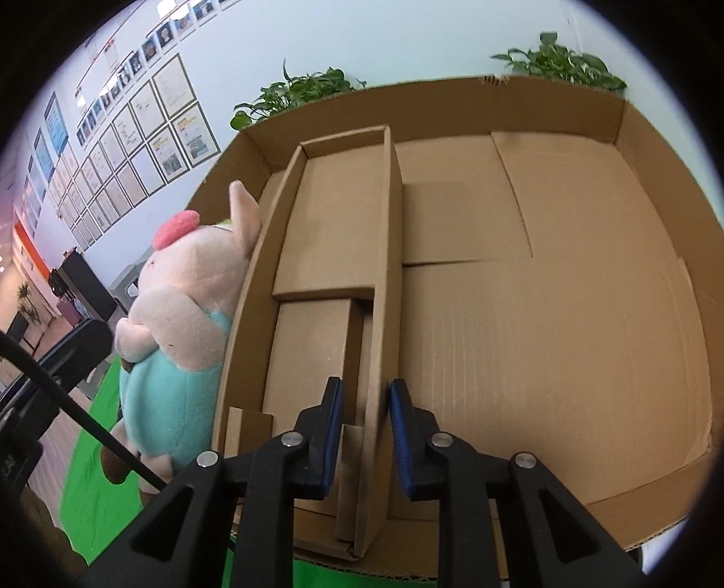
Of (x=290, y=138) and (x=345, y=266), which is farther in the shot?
(x=290, y=138)

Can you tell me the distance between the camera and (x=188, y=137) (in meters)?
0.969

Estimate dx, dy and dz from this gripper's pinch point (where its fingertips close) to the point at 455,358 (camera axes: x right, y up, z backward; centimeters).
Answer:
(5.2, 0.9, -2.8)

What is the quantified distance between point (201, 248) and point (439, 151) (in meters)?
0.233

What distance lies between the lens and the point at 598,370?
12.6 cm

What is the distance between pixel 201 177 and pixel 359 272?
4.840 ft

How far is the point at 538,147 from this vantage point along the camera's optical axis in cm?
20.8

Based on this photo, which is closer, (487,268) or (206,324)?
(206,324)

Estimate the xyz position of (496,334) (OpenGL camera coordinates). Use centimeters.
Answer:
(8.0, -1.4, -15.6)

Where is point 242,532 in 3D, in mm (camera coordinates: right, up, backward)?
(-26, -47, -40)

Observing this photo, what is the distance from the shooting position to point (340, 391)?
0.355ft

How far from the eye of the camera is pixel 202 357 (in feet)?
0.422

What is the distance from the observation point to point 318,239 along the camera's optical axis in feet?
0.579

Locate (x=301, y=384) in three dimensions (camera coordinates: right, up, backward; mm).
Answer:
(-35, -40, -147)

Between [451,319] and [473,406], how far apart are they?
0.182 feet

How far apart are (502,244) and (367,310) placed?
0.356ft

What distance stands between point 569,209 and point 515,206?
0.168 feet

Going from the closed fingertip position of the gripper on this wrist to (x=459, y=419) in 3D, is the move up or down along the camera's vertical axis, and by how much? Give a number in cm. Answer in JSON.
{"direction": "down", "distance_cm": 2.4}

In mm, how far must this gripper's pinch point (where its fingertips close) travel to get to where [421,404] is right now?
41

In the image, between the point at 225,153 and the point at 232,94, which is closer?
the point at 225,153

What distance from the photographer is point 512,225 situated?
0.600ft

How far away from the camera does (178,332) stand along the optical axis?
12.5 cm

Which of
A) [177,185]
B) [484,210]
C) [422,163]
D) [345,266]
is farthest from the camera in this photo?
[177,185]

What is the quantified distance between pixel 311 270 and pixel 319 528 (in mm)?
143

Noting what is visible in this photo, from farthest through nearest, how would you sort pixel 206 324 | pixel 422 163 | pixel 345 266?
pixel 422 163
pixel 345 266
pixel 206 324

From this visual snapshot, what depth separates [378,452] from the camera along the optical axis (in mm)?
99

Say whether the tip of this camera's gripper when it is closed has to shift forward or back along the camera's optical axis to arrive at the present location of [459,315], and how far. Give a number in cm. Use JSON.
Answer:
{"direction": "forward", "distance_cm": 3.7}
